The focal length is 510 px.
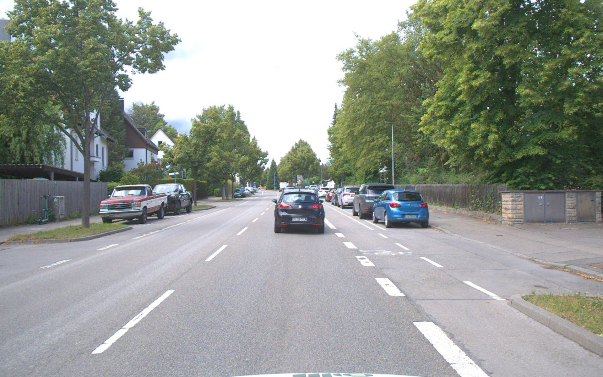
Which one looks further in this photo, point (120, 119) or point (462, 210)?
point (120, 119)

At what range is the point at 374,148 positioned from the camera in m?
42.0

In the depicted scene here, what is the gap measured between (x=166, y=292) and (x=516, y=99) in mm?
17298

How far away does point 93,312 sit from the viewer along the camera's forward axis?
632 centimetres

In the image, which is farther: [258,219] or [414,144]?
[414,144]

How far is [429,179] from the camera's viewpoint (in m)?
33.4

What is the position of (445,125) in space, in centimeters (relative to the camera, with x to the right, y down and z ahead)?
(586, -239, 2132)

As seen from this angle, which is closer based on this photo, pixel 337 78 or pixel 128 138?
pixel 337 78

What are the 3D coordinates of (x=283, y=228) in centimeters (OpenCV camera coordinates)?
(-76, 137, 1678)

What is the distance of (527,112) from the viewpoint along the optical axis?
20433 mm

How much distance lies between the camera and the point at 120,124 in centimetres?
5263

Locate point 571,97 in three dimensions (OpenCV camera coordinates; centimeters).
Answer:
(916, -291, 1752)

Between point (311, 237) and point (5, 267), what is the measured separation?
826cm

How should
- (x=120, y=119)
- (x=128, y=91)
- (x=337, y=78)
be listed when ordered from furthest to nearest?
(x=120, y=119)
(x=337, y=78)
(x=128, y=91)

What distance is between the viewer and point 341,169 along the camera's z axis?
7601cm

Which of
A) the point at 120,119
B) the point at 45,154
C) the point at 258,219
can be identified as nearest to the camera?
the point at 258,219

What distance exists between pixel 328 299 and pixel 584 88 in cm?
1430

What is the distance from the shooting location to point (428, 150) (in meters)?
38.1

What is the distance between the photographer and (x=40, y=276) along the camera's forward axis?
30.7 ft

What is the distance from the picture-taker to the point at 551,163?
64.6 feet

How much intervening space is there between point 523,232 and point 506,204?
118 inches

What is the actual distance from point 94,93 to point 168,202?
10.5 meters

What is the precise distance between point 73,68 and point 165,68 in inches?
143
